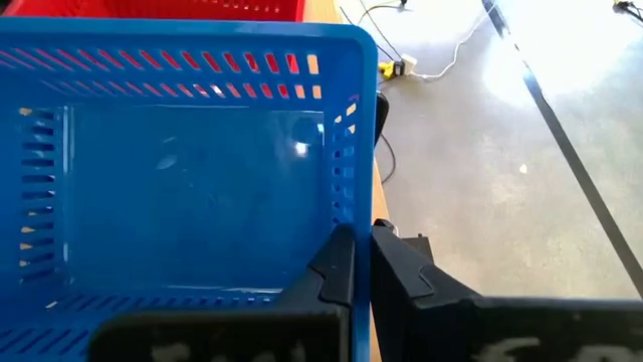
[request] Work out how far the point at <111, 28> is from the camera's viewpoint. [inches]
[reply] 3.8 inches
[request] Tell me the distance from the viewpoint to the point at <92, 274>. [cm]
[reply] 16.6 centimetres
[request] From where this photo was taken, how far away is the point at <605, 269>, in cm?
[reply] 130.3 centimetres
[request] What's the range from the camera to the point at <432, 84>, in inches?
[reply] 66.3 inches
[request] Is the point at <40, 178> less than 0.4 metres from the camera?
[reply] yes
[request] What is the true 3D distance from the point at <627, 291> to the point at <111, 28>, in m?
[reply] 1.768 metres
